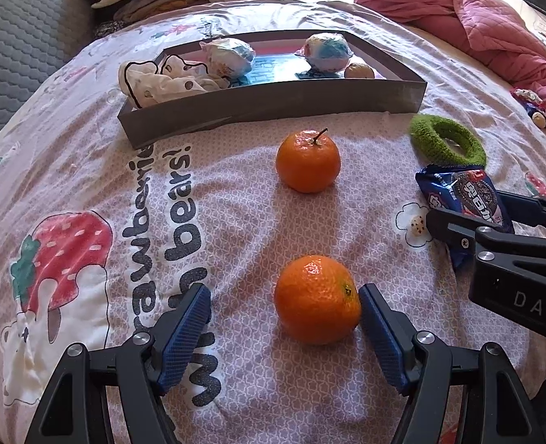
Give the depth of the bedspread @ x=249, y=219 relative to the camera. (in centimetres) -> 14.2
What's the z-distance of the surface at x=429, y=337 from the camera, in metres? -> 0.069
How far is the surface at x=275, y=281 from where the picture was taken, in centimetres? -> 12.4
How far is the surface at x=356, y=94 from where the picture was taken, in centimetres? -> 20.0
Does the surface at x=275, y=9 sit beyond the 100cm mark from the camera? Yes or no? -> no
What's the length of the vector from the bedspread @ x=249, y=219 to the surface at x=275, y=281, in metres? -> 0.039
